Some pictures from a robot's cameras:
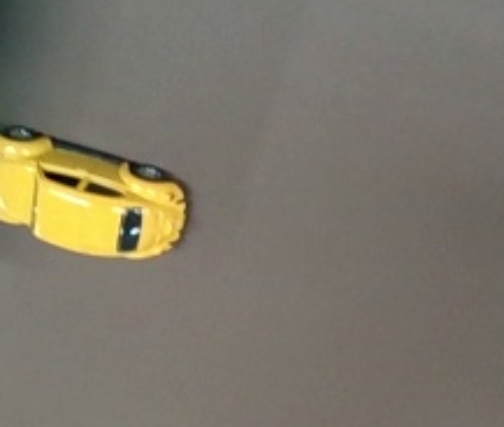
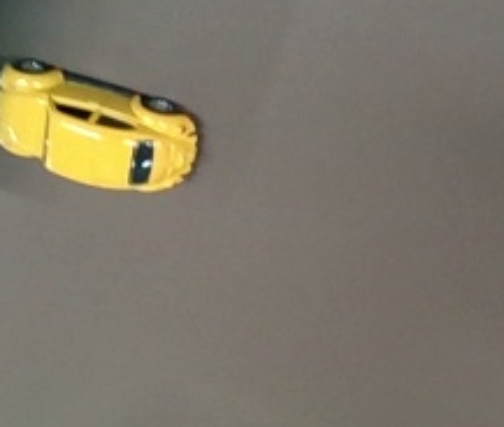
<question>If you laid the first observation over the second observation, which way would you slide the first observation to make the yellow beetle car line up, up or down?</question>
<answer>up</answer>
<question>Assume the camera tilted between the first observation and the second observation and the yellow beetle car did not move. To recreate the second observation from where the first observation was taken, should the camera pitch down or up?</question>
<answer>down</answer>
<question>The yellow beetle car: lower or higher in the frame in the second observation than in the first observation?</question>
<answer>higher</answer>
